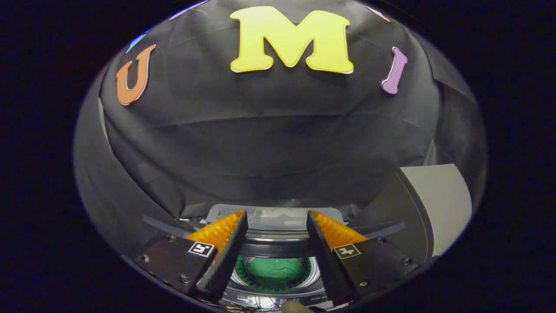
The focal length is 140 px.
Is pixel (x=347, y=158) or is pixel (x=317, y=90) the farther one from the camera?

Pixel (x=347, y=158)

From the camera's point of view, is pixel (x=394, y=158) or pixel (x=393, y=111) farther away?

Pixel (x=394, y=158)

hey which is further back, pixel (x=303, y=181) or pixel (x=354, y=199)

Pixel (x=354, y=199)

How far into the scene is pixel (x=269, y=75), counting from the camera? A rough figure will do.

33 cm

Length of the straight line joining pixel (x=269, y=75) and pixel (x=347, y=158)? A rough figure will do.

52 cm

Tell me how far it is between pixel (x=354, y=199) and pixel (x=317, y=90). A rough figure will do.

90 cm

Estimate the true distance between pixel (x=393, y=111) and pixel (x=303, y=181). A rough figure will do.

60 cm

